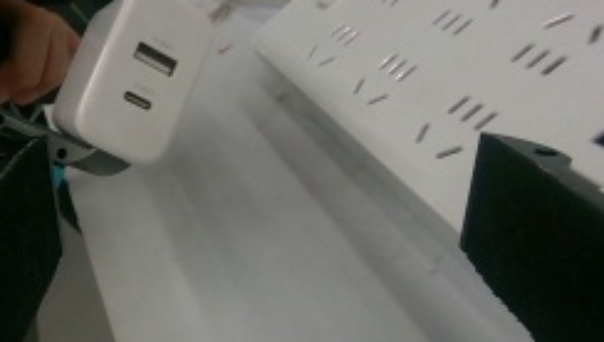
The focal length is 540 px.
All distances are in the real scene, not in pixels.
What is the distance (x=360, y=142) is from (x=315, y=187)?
0.154ft

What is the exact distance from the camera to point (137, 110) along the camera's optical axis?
146 millimetres

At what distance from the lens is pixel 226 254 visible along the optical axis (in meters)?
0.239

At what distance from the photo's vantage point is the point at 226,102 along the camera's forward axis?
32.1 centimetres

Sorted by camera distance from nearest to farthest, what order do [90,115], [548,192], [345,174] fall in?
[548,192] < [90,115] < [345,174]

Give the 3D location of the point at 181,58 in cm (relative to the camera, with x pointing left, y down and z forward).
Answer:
(3.5, -3.2, 15.3)

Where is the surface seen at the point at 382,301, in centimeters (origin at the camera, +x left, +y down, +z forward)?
(-2.7, 4.4, 18.6)

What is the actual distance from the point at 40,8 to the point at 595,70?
20.7 centimetres

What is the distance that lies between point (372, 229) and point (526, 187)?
0.113 meters

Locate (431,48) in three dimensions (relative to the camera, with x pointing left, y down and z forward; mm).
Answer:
(-46, -44, 207)

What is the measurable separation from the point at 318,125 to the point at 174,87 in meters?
0.118

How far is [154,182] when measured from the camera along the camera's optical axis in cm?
30.9

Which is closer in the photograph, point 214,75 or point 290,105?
point 290,105

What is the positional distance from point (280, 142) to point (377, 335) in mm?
118

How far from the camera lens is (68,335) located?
4.450ft

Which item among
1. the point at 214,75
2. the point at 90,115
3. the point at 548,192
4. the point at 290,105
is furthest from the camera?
the point at 214,75

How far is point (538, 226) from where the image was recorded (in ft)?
0.303

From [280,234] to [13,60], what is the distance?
141 mm

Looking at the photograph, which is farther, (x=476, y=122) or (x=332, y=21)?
(x=332, y=21)

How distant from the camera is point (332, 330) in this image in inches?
7.40

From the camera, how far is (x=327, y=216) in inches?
8.78

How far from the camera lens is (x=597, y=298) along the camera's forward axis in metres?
0.079

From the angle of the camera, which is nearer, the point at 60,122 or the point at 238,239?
the point at 60,122
